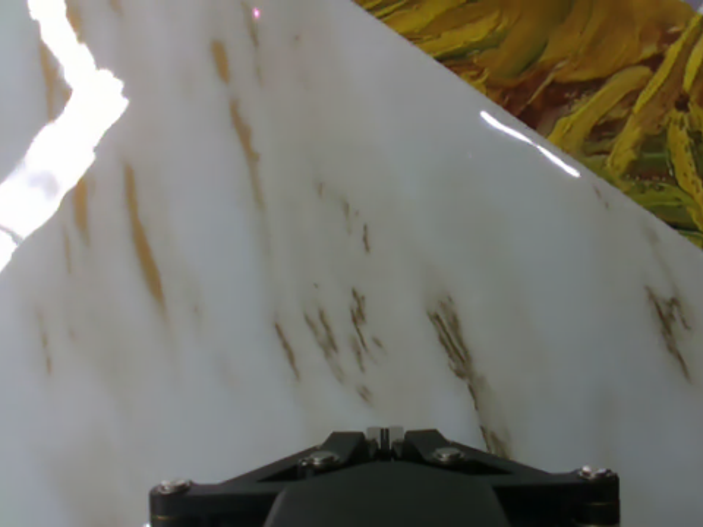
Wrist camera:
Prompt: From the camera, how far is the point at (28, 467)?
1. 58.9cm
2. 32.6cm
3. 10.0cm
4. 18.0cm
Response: 2

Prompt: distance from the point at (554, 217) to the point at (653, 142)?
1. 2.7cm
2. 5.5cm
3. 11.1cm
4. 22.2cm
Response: 2

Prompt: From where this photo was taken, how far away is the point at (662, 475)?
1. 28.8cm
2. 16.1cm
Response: 1

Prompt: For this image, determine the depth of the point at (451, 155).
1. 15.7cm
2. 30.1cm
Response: 2

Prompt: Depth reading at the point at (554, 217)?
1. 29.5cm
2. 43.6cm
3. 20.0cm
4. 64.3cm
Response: 1

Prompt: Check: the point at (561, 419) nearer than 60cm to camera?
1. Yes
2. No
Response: 1

